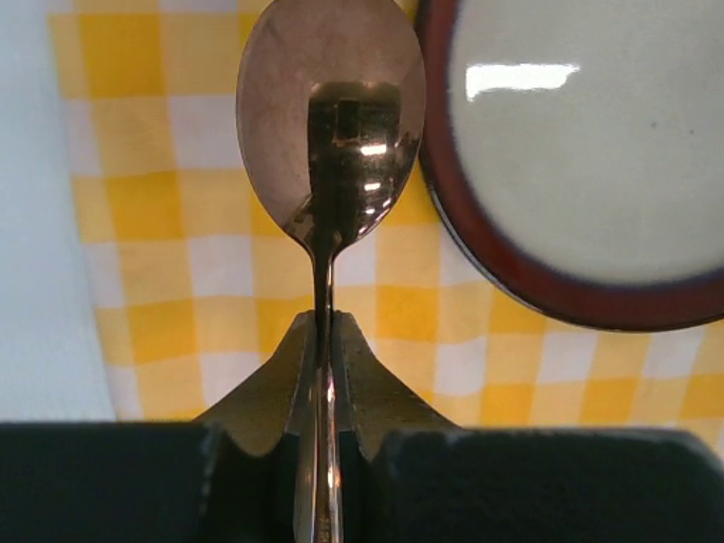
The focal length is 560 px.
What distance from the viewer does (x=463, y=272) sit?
0.227m

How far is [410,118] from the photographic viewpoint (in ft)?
0.394

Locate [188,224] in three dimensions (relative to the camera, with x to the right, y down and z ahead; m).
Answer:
(-0.065, -0.018, 0.203)

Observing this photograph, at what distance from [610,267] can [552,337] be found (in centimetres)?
3.9

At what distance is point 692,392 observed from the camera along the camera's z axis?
0.270m

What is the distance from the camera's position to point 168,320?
0.218 m

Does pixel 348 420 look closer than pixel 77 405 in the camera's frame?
Yes

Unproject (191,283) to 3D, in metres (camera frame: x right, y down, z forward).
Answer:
(-0.066, 0.005, 0.213)

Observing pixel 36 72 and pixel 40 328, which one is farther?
pixel 40 328

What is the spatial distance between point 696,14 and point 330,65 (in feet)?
0.487

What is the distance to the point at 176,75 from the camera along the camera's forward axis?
182 mm

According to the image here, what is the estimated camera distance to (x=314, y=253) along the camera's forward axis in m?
0.131

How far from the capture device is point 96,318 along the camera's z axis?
21.3cm

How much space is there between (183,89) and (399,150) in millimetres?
99

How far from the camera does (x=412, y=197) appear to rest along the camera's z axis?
21.1 centimetres

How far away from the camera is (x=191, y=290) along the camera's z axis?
214mm

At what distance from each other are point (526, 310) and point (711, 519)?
21.3 centimetres

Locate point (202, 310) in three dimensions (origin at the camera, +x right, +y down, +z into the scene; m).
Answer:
(-0.064, 0.015, 0.219)

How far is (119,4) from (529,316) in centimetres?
19.4

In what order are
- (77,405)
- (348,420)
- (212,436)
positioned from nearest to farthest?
1. (212,436)
2. (348,420)
3. (77,405)

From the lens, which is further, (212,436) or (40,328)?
(40,328)

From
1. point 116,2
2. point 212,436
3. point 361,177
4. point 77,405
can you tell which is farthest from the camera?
point 77,405

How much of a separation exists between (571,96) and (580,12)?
0.028 meters
